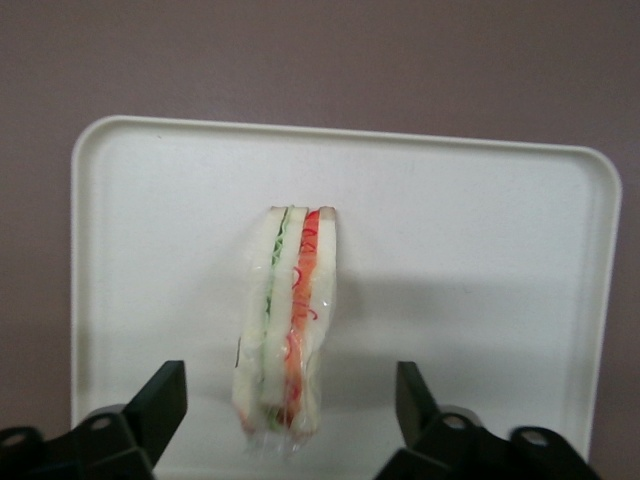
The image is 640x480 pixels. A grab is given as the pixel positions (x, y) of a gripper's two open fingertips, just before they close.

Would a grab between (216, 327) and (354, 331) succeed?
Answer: Yes

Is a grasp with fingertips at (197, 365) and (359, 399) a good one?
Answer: Yes

